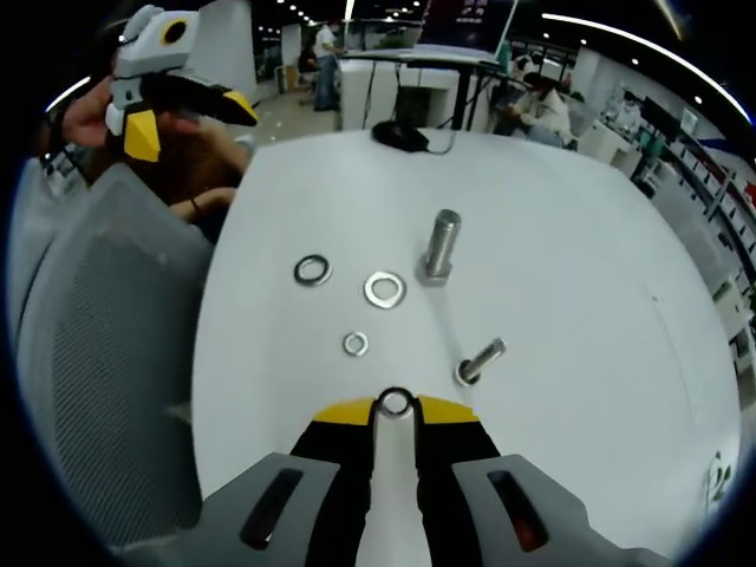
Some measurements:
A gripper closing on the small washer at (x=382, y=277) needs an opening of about 3 centimeters.
